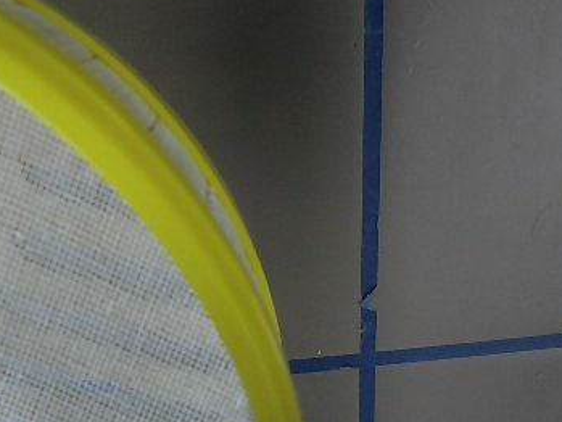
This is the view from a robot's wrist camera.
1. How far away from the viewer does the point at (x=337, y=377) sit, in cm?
46.8
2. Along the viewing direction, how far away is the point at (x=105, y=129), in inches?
4.6
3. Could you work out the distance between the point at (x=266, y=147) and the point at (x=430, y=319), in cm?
15.1
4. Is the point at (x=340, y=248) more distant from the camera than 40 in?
No
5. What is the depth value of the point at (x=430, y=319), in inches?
18.2
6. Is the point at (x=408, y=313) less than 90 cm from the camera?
Yes
